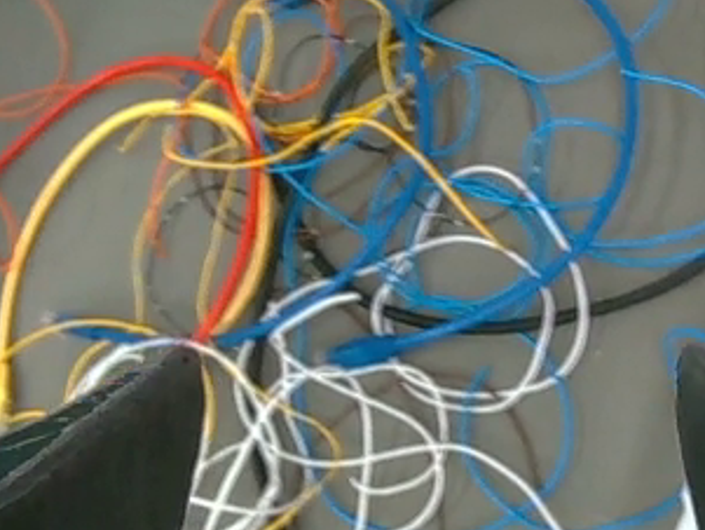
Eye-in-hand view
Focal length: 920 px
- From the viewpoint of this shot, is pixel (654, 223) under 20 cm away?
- No
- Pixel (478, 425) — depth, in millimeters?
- It's 422 mm away.
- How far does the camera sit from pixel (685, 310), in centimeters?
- Looks like 40.1 cm.
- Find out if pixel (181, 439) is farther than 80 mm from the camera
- Yes
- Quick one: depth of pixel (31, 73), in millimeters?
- Maybe 589 mm.
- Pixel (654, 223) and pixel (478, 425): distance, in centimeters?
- Roughly 12.5 cm in a straight line.
